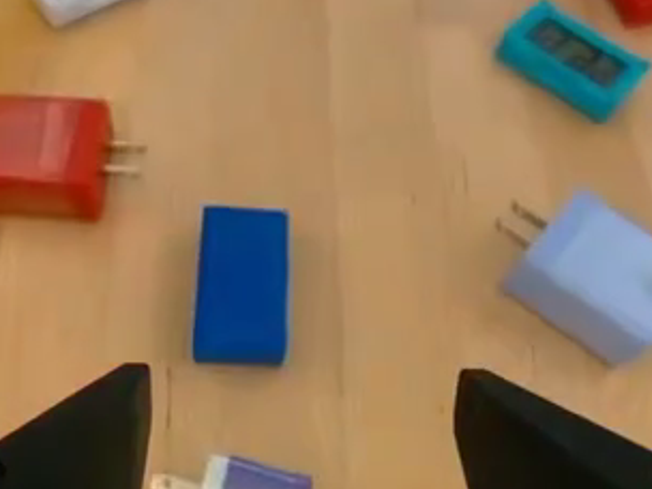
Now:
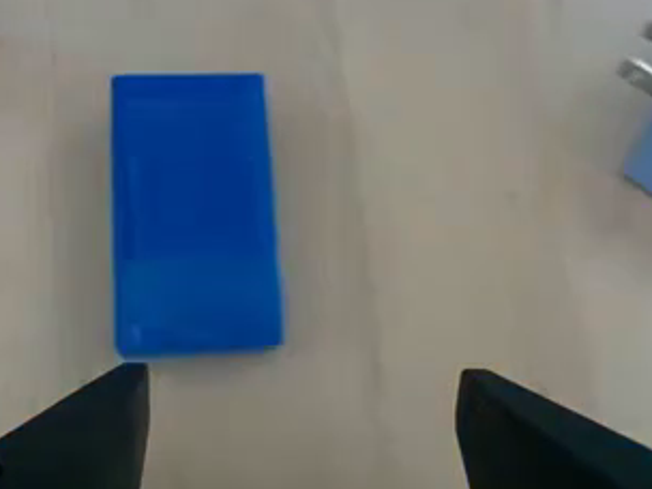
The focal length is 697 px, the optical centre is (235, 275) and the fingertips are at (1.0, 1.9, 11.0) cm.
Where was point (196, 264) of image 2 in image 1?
[240, 311]
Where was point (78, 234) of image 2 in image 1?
[174, 294]
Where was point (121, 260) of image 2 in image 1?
[199, 307]
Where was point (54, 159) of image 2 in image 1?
[165, 250]
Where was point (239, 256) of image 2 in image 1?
[264, 311]
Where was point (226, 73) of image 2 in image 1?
[267, 209]
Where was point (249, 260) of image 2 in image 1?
[270, 314]
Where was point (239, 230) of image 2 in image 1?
[265, 296]
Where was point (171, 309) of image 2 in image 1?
[223, 337]
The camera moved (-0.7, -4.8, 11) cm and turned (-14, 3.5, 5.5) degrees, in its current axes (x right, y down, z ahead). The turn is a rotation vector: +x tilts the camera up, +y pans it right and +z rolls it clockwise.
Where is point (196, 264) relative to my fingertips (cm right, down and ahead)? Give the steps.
In image 1: (240, 311)
Lens distortion: small
Without the rotation = (240, 311) rotated by (14, -3.5, -5.5) degrees = (192, 141)
Disparity in y = 141 - 264 = -123 px
Pixels from centre = 141 - 275 = -134 px
Depth = (focal length * move down - pixels from centre * move ahead) / disparity = (697 * (-4.8) - (-134) * 11) / (-123) = (-3345.6 - (-1474)) / (-123) = -1871.6 / (-123) = 15.2 cm
Right of the camera = (x - centre x) * depth / focal length = (196 - 235) * 15.2 / 697 = -0.9 cm
Down from the camera = (y - centre y) * depth / focal length = (264 - 275) * 15.2 / 697 = -0.2 cm
Offset = (right, down, depth) - fingertips = (-0.9, -0.2, 15.2) - (1.0, 1.9, 11.0) = (-1.9, -2.1, 4.2) cm
Is that point where the fingertips would close? no
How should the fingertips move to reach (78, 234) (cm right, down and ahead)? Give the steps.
In image 1: (174, 294)
Lens distortion: small
Without the rotation = (174, 294) rotated by (14, -3.5, -5.5) degrees = (123, 129)
Disparity in y = 129 - 234 = -105 px
Pixels from centre = 129 - 275 = -146 px
Depth = (focal length * move down - pixels from centre * move ahead) / disparity = (697 * (-4.8) - (-146) * 11) / (-105) = (-3345.6 - (-1606)) / (-105) = -1739.6 / (-105) = 16.6 cm
Right of the camera = (x - centre x) * depth / focal length = (78 - 235) * 16.6 / 697 = -3.7 cm
Down from the camera = (y - centre y) * depth / focal length = (234 - 275) * 16.6 / 697 = -1.0 cm
Offset = (right, down, depth) - fingertips = (-3.7, -1.0, 16.6) - (1.0, 1.9, 11.0) = (-4.7, -2.9, 5.6) cm
Is that point where the fingertips would close? no
